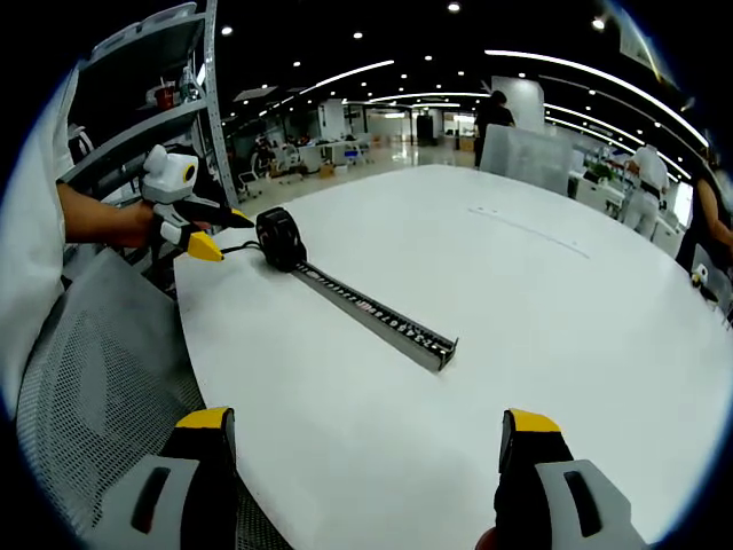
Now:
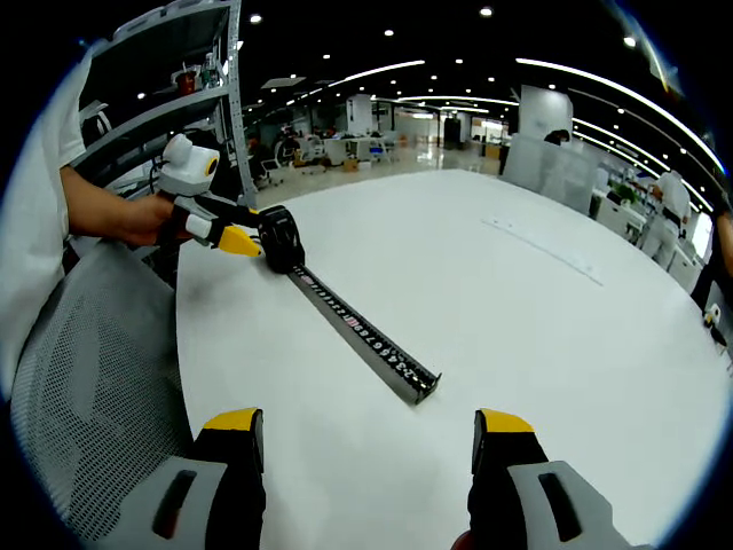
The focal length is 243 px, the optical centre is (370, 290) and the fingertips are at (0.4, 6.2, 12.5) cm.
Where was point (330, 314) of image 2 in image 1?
[342, 302]
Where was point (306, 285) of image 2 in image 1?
[312, 280]
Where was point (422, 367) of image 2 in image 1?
[439, 336]
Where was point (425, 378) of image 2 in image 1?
[444, 345]
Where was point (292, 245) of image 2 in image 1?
[293, 244]
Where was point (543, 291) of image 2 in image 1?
[535, 265]
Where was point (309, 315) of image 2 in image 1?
[320, 307]
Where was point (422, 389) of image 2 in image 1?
[443, 354]
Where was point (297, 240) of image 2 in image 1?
[297, 238]
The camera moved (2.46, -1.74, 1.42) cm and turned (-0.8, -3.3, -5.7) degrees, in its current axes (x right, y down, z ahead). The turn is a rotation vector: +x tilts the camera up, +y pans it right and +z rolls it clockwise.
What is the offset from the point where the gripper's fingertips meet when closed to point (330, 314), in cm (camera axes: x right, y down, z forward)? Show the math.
Same point in image 1: (342, 302)
Lens distortion: small
With the camera's turn undone = (342, 302) rotated by (0.8, 3.3, 5.7) degrees = (355, 296)
Shift in x = 355 - 330 = 25 px
Pixels from centre = 355 - 370 = -15 px
Depth = (focal length * move right - pixels from centre * move ahead) / shift = (243 * 2.46 - (-15) * 1.42) / 25 = (597.78 - (-21.3)) / 25 = 619.08 / 25 = 24.8 cm
Right of the camera = (x - centre x) * depth / focal length = (330 - 370) * 24.8 / 243 = -4.1 cm
Down from the camera = (y - centre y) * depth / focal length = (314 - 290) * 24.8 / 243 = 2.4 cm
Offset = (right, down, depth) - fingertips = (-4.1, 2.4, 24.8) - (0.4, 6.2, 12.5) = (-4.5, -3.8, 12.3) cm
Between the fingers? no
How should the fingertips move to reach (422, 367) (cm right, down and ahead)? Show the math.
Same point in image 1: (439, 336)
Lens distortion: small
With the camera's turn undone = (439, 336) rotated by (0.8, 3.3, 5.7) degrees = (449, 341)
Shift in x = 449 - 422 = 27 px
Pixels from centre = 449 - 370 = 79 px
Depth = (focal length * move right - pixels from centre * move ahead) / shift = (243 * 2.46 - 79 * 1.42) / 27 = (597.78 - 112.18) / 27 = 485.6 / 27 = 18.0 cm
Right of the camera ≈ 4.0 cm
Down from the camera ≈ 6.0 cm
Offset = (right, down, depth) - fingertips = (4.0, 6.0, 18.0) - (0.4, 6.2, 12.5) = (3.6, -0.2, 5.5) cm
Between the fingers? no
